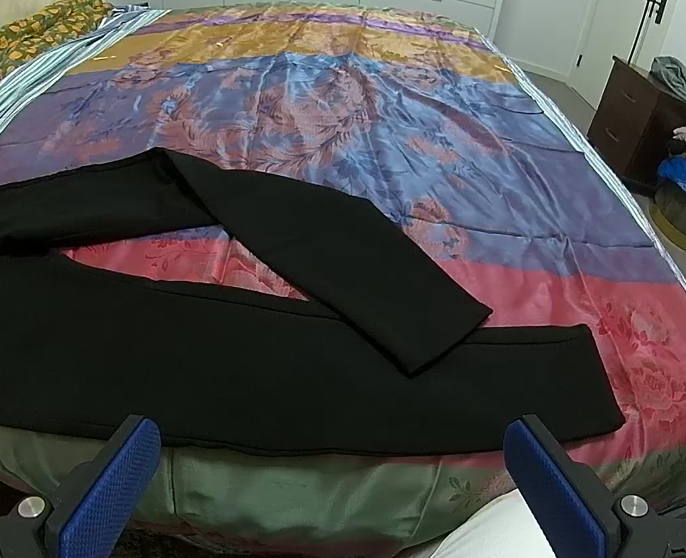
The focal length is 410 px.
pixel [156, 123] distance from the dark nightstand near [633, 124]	77 in.
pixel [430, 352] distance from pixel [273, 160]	15 in.
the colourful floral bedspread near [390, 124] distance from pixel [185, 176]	15 in.
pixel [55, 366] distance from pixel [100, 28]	58 in.
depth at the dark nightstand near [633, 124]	58 in.
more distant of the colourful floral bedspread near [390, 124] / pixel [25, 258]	The colourful floral bedspread near [390, 124].
